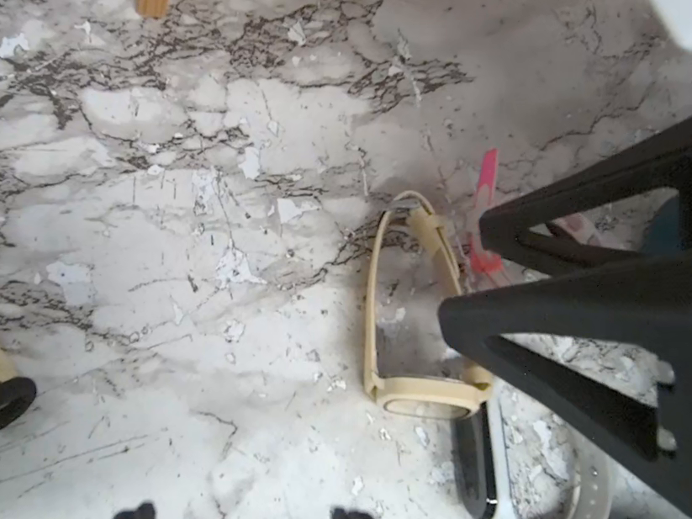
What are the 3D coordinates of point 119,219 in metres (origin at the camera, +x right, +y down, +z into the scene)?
(-0.083, -0.013, 0.195)

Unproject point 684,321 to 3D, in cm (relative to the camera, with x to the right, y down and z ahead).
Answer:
(6.8, 1.1, 13.5)

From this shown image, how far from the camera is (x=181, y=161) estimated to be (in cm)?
21.1

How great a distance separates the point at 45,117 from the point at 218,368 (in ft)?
0.352

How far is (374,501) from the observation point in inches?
8.47

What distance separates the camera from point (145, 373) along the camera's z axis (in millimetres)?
188

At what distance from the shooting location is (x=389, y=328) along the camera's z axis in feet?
0.769

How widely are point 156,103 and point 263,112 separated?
4.5 centimetres

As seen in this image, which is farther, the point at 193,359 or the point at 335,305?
the point at 335,305

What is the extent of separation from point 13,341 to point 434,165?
0.185 m

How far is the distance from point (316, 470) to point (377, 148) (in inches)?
4.97

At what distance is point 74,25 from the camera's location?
0.203m

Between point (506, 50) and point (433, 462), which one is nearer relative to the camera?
point (433, 462)

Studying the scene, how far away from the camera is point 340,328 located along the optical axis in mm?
225

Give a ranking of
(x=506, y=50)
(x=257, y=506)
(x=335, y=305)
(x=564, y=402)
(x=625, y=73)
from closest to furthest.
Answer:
(x=564, y=402) < (x=257, y=506) < (x=335, y=305) < (x=506, y=50) < (x=625, y=73)

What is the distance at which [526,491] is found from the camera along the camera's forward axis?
0.244 meters

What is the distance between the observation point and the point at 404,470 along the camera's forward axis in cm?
22.3

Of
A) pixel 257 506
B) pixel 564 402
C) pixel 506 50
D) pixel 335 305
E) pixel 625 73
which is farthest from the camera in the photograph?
pixel 625 73

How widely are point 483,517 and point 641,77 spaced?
241 millimetres

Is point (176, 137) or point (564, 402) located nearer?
point (564, 402)

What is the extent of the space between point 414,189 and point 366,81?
0.168 ft

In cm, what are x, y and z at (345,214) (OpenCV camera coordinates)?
(-0.2, -1.8, 23.8)

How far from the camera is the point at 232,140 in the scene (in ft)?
0.729
